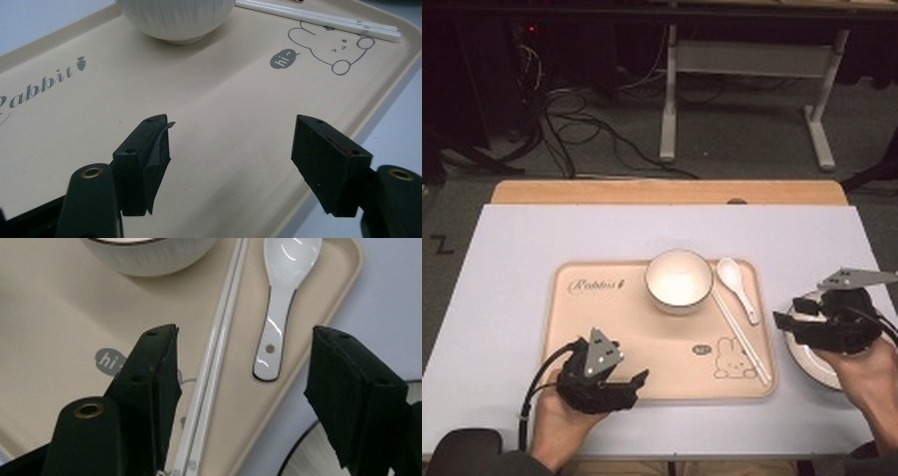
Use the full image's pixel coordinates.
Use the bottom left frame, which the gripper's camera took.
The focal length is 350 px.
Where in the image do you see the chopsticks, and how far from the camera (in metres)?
(219,347), 0.241 metres

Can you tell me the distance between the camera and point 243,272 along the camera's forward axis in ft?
0.882

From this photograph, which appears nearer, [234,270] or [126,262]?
[126,262]

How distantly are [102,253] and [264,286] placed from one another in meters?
0.118

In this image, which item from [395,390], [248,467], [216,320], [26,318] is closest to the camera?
[395,390]

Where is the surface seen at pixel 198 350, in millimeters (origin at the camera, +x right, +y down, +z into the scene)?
(-8, -5, 243)

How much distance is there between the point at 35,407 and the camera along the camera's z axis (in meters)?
0.239

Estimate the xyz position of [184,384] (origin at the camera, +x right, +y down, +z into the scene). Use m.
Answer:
(-0.017, 0.018, 0.234)

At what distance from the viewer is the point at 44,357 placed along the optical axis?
10.11 inches

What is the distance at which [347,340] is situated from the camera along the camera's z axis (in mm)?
93

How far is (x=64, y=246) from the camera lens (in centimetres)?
30.6

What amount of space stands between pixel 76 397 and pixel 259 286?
154 millimetres

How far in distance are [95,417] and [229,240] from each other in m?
0.246

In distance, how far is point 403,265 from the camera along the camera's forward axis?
10.11 inches

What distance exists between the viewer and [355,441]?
0.263 ft

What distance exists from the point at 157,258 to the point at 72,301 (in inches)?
3.74

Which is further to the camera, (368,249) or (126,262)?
(368,249)

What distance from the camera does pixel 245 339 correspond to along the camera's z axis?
24.3 cm
